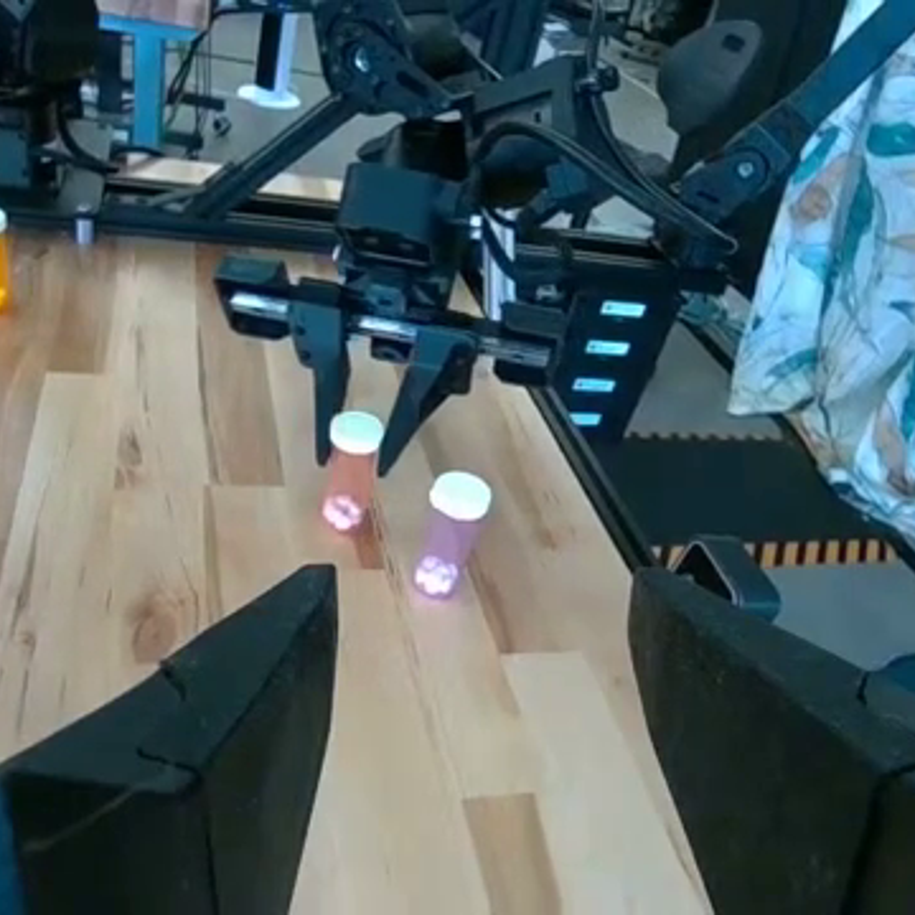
Operator: What is the vector from the point where the gripper's fingertips close together to the deep pink bottle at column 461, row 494? Camera axes: x right, y up, z backward. Unit: cm.
Robot: 0.7, 0.5, -27.1
